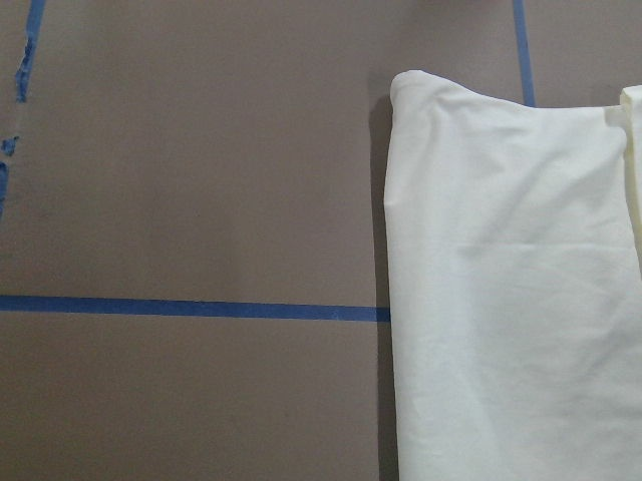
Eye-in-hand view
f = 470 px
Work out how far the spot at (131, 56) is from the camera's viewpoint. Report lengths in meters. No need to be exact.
0.35 meters
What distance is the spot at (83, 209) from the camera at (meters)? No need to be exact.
0.32 meters
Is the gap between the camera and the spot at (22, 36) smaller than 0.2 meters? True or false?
False
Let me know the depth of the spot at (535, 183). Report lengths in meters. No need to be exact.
0.37 meters
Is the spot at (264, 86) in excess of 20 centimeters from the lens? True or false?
True
